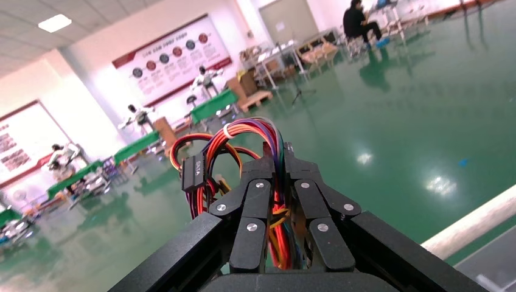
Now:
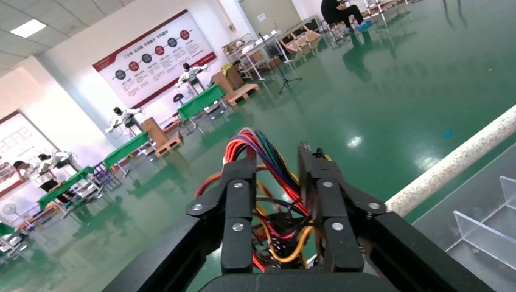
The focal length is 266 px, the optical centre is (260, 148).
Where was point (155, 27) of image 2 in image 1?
[175, 28]
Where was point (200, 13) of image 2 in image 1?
[220, 18]
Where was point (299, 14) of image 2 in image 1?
[317, 26]
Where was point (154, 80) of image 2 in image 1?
[169, 80]
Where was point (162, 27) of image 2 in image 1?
[181, 29]
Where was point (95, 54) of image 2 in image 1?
[115, 51]
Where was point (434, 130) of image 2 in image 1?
[448, 155]
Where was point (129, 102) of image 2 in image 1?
[144, 100]
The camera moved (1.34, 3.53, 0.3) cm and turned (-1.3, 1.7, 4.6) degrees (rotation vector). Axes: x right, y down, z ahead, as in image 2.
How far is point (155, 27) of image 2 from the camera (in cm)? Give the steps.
In image 1: (175, 28)
Lens distortion: small
Corrected for the turn = (175, 28) rotated by (1.3, -1.7, -4.6) degrees = (155, 27)
Parallax in x = 155 - 155 = 0 px, too small to triangulate
Estimated depth ≈ 789.8 cm
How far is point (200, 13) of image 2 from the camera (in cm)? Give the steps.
In image 1: (220, 18)
Lens distortion: small
Corrected for the turn = (220, 18) rotated by (1.3, -1.7, -4.6) degrees = (201, 14)
Parallax in x = 201 - 200 = 1 px, too small to triangulate
Estimated depth ≈ 814.5 cm
